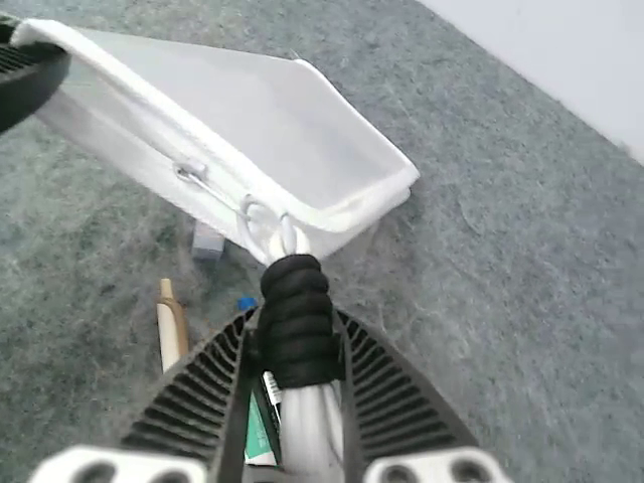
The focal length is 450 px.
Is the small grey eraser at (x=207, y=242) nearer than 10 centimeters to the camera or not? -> No.
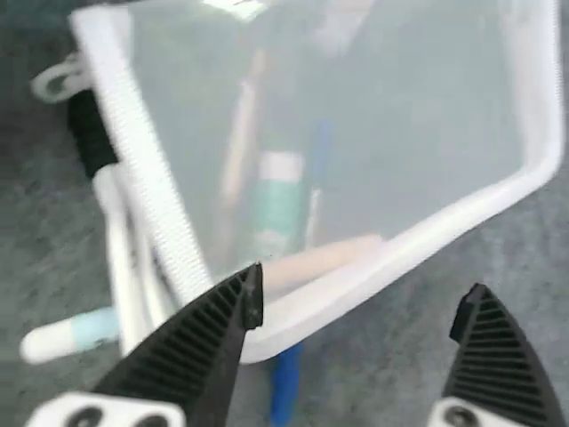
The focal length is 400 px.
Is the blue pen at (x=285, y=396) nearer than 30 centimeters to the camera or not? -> Yes.
